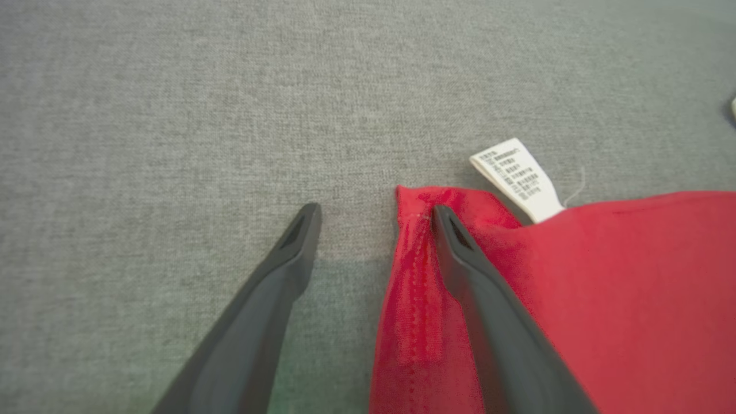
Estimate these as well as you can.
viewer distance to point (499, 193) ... 11.0 cm
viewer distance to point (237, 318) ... 6.3 cm
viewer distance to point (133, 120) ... 9.6 cm
